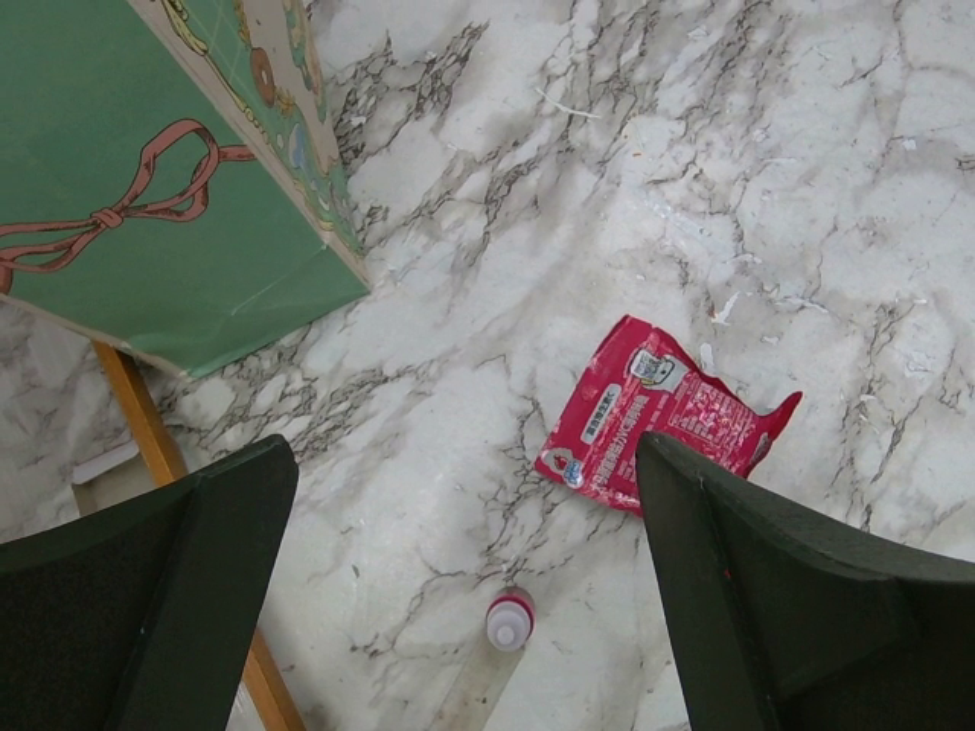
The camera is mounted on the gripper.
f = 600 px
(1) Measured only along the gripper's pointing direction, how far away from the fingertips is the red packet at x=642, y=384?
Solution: I'd say 9.4 centimetres.
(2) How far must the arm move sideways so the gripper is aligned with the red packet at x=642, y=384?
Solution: That's 7.8 centimetres to the right.
